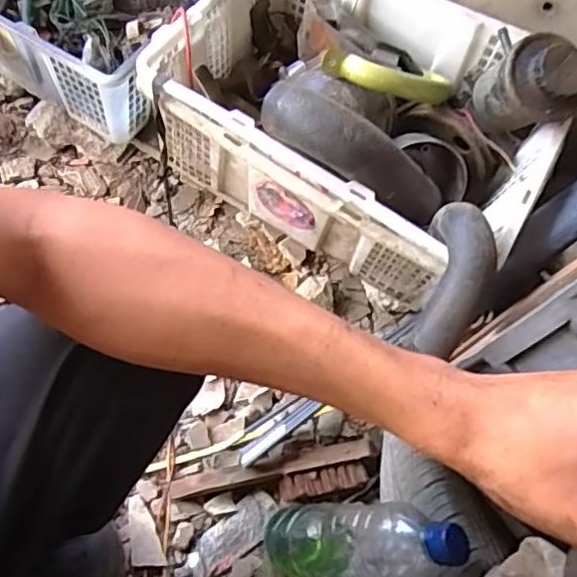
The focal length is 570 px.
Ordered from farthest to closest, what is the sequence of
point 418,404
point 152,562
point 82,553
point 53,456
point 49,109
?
point 49,109, point 152,562, point 82,553, point 53,456, point 418,404

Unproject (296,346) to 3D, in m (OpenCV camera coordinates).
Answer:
(0.003, 0.028, 0.287)

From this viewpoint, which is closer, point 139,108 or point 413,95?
point 413,95

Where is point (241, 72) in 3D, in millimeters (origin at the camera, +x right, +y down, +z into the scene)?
(-72, -324, 829)

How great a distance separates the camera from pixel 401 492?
59.1cm

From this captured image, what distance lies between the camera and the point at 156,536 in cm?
64.1

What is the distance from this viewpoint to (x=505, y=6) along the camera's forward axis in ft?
2.595

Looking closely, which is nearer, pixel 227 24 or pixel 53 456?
pixel 53 456

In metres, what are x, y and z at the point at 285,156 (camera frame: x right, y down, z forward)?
(-0.006, -0.149, 0.639)

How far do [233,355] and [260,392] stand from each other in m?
0.463

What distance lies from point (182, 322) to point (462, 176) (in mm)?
563

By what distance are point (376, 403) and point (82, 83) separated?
0.609 metres

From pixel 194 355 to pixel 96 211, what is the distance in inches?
3.81

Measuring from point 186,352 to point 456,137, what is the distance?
0.544 m

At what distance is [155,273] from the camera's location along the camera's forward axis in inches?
11.27

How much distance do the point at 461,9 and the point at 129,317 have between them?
666 mm

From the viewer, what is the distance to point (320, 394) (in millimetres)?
298

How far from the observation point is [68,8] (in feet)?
2.859

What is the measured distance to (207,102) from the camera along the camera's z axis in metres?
0.648

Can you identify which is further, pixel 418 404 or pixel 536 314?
pixel 536 314

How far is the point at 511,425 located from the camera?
27.8 centimetres

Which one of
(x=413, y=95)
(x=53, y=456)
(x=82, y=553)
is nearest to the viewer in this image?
(x=53, y=456)

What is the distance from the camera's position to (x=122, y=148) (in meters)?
0.876
